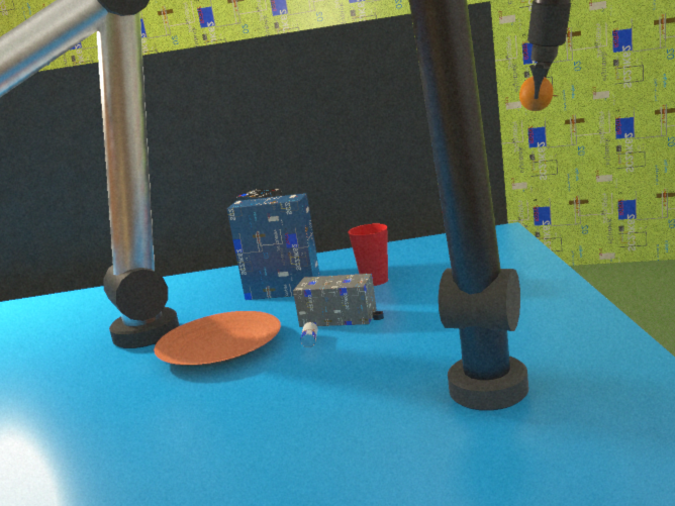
### Quick one: the battery seen at x=308, y=334 or the cup seen at x=371, y=250, which is farther out from the camera?
The cup

### For this image, is the camera closer to the box seen at x=273, y=244 or not, when compared with the surface at x=182, y=251?
Yes

### How far into the scene is the plate seen at x=217, y=337, counting from the camera? In m, please.
1.32 metres

### Between the surface at x=0, y=194 and the surface at x=409, y=492, which is nearer the lens?
The surface at x=409, y=492

### Judging from the image, how far is the surface at x=46, y=80 from the plate seen at x=217, y=337? In m, please.
0.87 metres

### Tell me the distance from the camera to the surface at x=174, y=370. In m, please.
1.22 metres

### distance the battery seen at x=308, y=334 and the cup seen at x=371, y=250
In m, please.
0.29 metres

